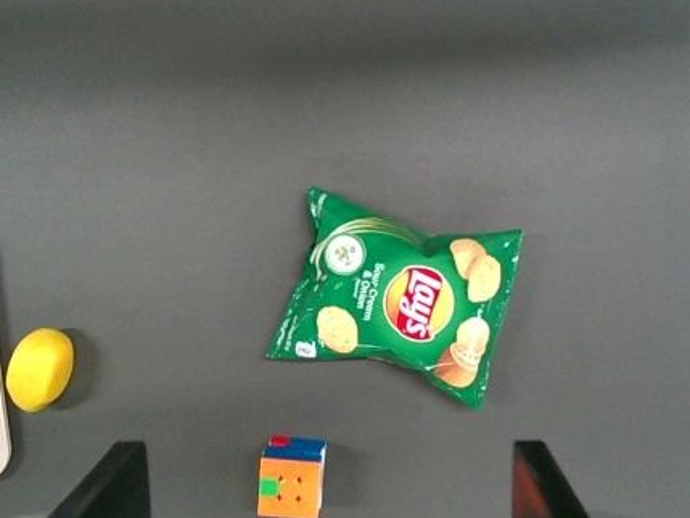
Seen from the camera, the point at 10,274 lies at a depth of 63.6 centimetres.
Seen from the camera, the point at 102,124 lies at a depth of 61.1 centimetres.
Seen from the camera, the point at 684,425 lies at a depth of 58.6 centimetres.
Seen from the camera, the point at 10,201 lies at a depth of 62.9 centimetres.
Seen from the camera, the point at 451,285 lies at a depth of 53.9 centimetres.
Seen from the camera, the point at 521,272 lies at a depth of 58.7 centimetres.
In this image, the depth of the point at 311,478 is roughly 57.0 centimetres.
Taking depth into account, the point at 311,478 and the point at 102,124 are 38.1 centimetres apart.
